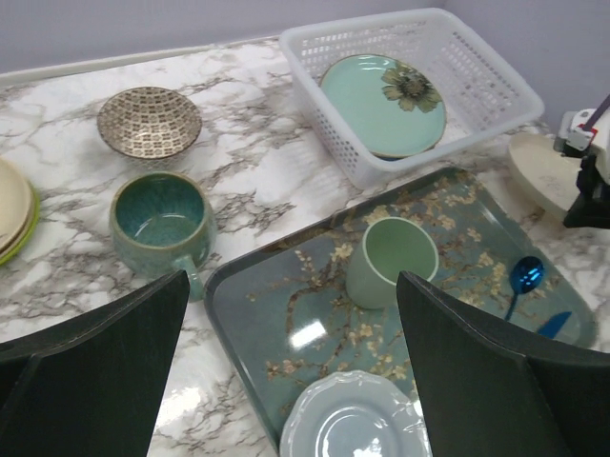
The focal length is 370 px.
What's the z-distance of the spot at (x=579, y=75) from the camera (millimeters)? Approx. 682 millimeters.
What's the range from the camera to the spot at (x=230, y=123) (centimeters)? Approx. 54.9 centimeters.
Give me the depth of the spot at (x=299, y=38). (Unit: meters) Approx. 0.524 meters.
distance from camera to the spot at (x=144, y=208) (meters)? Approx. 0.414 meters.
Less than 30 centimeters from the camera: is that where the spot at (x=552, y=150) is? No.
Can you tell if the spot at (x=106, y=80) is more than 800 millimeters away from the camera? No.
